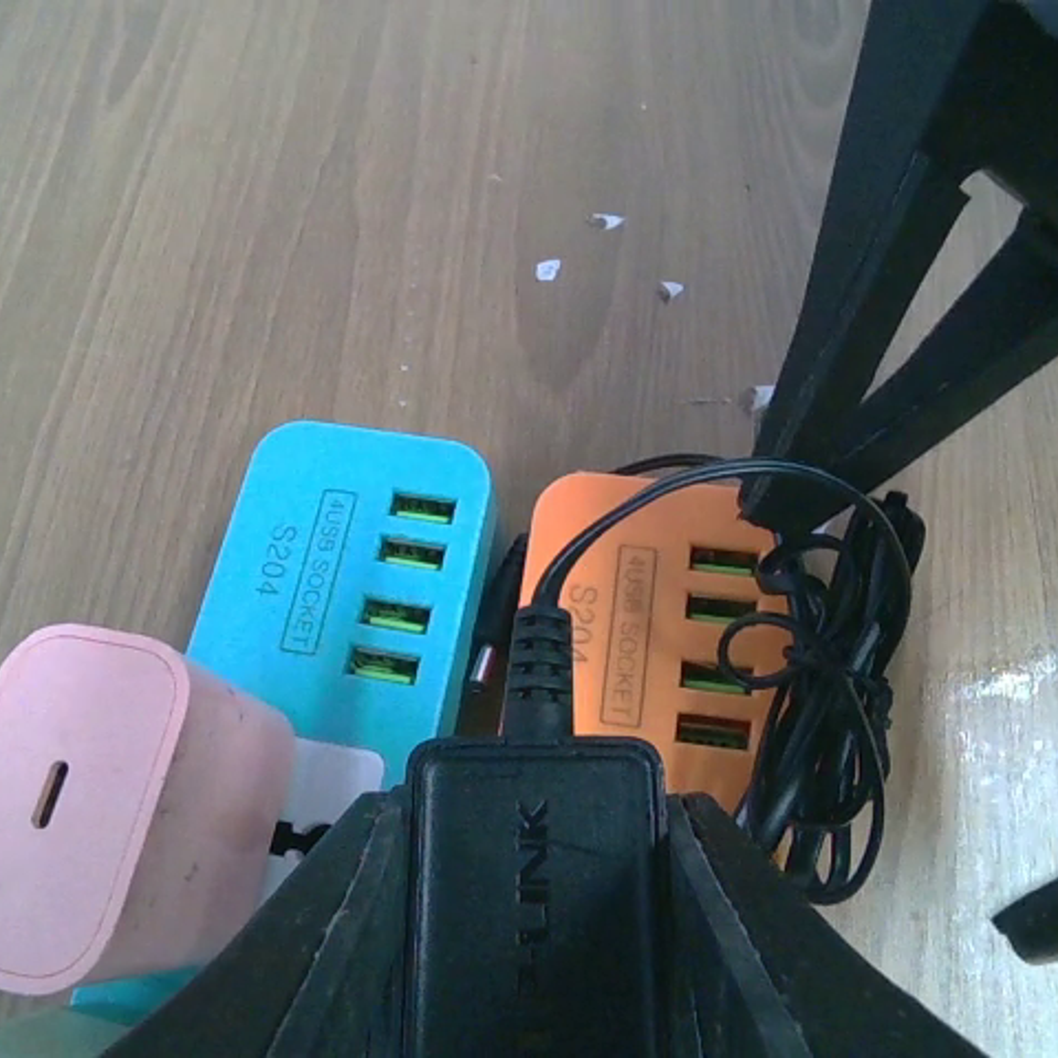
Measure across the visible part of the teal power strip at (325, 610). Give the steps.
Actual size ≈ 5.0 cm
Opposite edges: (207, 587), (471, 639)
Size in the image = √((471 - 207)² + (639 - 587)²) = 269 px
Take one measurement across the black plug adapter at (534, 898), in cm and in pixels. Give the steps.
Actual size ≈ 2.4 cm
Opposite edges: (411, 898), (664, 898)
Size in the image = 664 - 411 = 253 px
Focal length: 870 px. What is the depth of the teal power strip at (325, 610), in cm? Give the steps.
Depth = focal length × actual size / size in the image = 870 × 5.0 / 269 = 16.2 cm
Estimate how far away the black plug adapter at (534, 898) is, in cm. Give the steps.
Depth = focal length × actual size / size in the image = 870 × 2.4 / 253 = 8.3 cm
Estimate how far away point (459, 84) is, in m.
0.249
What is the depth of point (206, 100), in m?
0.251
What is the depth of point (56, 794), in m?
0.107
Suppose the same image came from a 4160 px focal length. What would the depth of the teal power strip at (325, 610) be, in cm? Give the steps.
Depth = focal length × actual size / size in the image = 4160 × 5.0 / 269 = 77.3 cm
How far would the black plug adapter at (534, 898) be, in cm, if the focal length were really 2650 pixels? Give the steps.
Depth = focal length × actual size / size in the image = 2650 × 2.4 / 253 = 25.1 cm
